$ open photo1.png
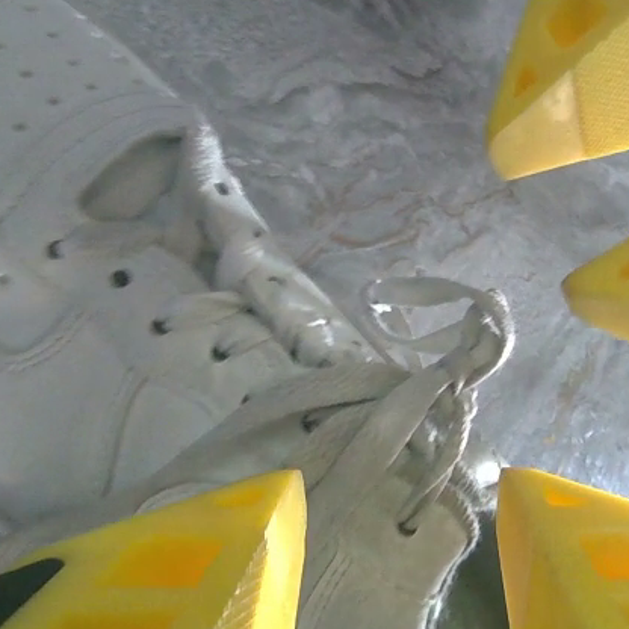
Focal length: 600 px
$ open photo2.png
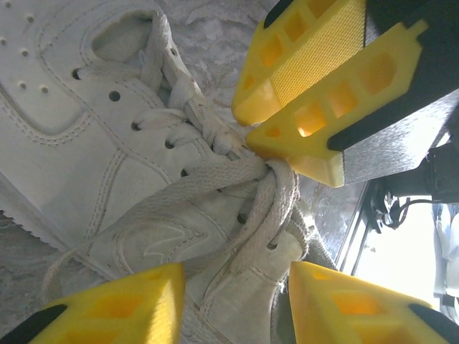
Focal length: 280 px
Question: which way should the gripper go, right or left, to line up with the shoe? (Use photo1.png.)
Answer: Left.

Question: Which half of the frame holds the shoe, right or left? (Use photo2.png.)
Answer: Left.

